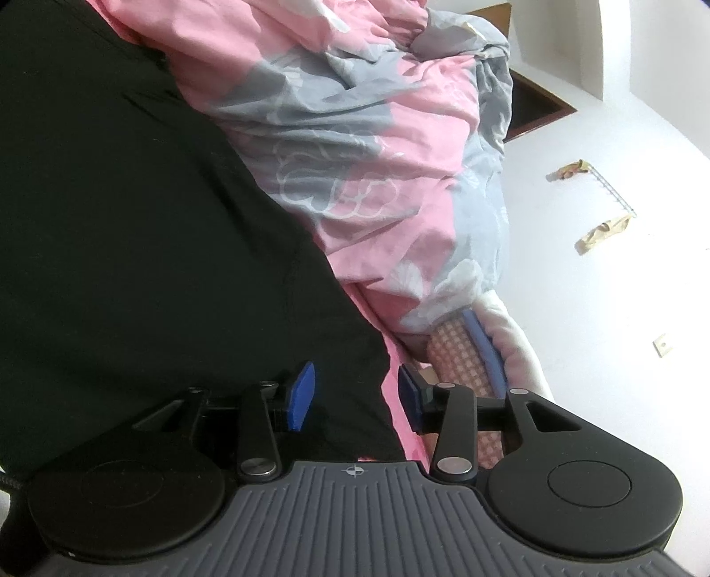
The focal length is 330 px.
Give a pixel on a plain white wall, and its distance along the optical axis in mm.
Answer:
(621, 311), 1035 mm

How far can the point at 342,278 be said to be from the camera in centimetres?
29.4

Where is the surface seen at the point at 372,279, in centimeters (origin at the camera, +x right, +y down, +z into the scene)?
(1.7, -0.8, 32.1)

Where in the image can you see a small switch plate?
(662,345)

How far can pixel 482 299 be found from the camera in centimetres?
39.5

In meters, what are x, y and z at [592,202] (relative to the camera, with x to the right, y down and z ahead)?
(1.157, -0.416, 1.280)

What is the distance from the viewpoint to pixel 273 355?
148 mm

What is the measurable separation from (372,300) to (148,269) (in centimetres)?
27.7

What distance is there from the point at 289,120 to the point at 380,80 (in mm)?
97

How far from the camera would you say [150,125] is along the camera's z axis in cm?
12.0

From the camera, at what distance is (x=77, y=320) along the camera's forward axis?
63mm

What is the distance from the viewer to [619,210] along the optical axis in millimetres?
1191

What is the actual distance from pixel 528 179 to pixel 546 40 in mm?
1540

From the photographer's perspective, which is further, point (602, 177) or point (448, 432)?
point (602, 177)

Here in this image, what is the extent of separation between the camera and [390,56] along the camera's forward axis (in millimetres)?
277

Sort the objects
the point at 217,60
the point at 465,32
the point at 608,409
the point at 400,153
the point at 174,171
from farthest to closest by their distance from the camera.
the point at 608,409 > the point at 465,32 > the point at 400,153 > the point at 217,60 > the point at 174,171

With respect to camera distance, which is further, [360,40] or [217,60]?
[360,40]

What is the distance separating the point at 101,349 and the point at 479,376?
37.4 cm

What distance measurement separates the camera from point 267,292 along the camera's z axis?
167 millimetres
